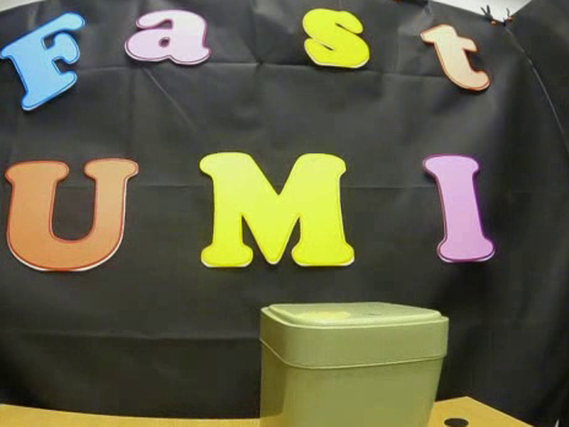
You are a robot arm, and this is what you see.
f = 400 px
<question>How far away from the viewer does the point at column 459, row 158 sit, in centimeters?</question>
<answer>The depth is 95.1 cm.</answer>
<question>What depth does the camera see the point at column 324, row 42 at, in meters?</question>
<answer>I'd say 1.013 m.</answer>
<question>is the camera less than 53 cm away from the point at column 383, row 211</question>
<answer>nope</answer>
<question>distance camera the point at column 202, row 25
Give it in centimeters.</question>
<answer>97.2 cm from the camera.</answer>
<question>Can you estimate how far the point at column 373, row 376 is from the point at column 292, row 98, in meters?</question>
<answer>approx 0.804 m</answer>
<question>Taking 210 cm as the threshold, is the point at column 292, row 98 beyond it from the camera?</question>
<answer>nope</answer>
